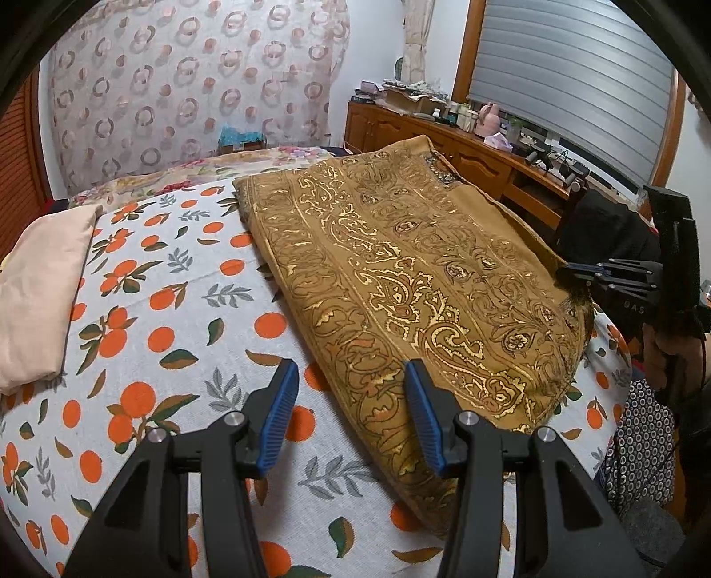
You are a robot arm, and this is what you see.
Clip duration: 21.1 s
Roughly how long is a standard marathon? About 42.2 kilometres
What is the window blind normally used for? Blocking light and giving privacy
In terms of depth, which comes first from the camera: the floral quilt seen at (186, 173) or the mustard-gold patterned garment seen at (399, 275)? the mustard-gold patterned garment
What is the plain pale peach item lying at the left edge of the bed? A folded cloth, possibly a pillow or towel
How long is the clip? 21.1 s
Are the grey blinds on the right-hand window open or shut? Shut
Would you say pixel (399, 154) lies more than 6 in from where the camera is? yes
